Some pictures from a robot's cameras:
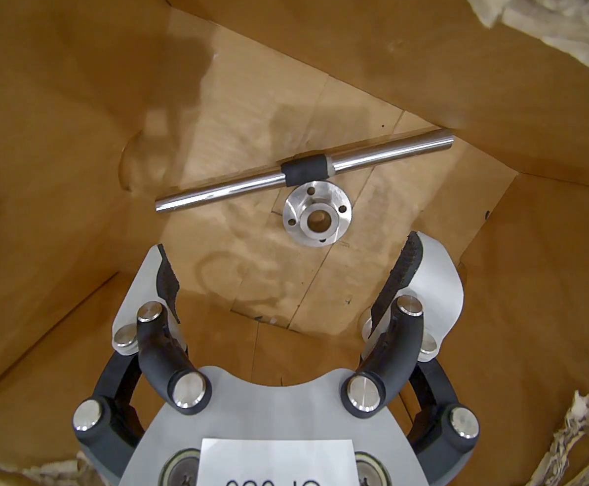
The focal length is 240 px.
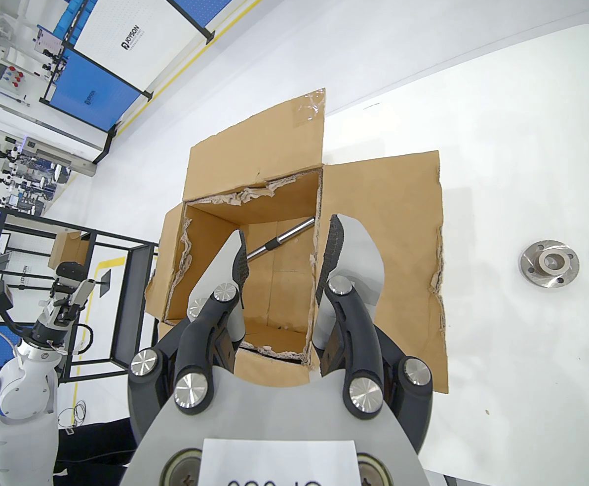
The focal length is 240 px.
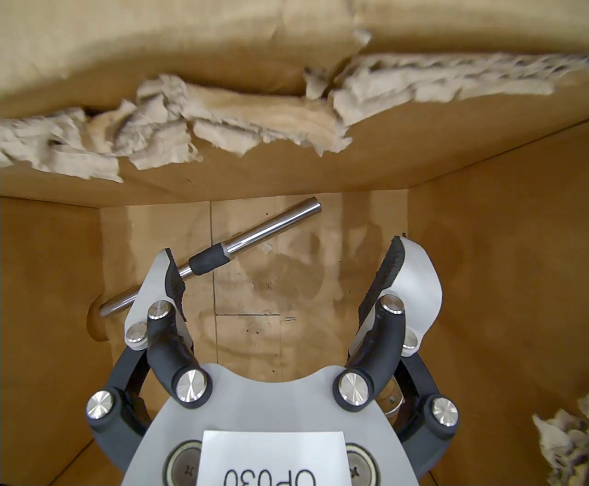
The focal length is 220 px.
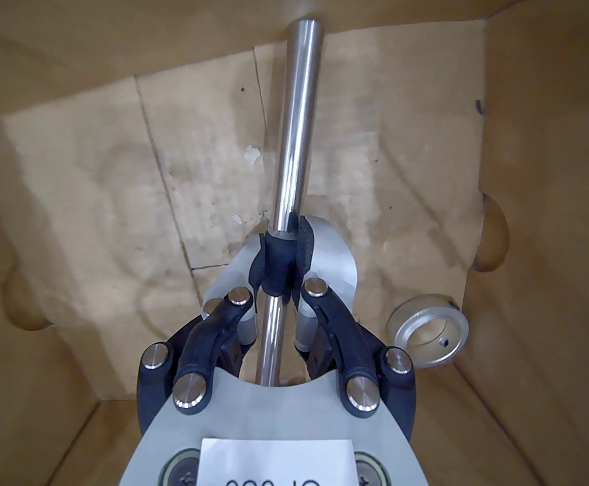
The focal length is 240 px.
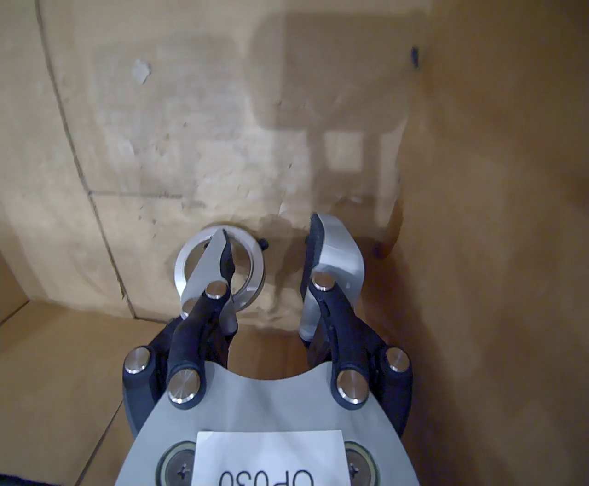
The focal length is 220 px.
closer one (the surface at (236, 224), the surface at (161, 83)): surface at (161, 83)
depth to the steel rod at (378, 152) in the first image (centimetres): 17.6
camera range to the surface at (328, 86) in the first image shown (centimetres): 17.0
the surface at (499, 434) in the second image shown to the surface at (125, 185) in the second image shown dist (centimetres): 355.4
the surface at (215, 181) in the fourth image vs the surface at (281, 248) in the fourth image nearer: surface at (281, 248) in the fourth image
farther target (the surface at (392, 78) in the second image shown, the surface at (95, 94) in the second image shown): surface at (95, 94) in the second image shown
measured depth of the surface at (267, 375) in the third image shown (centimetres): 57.4
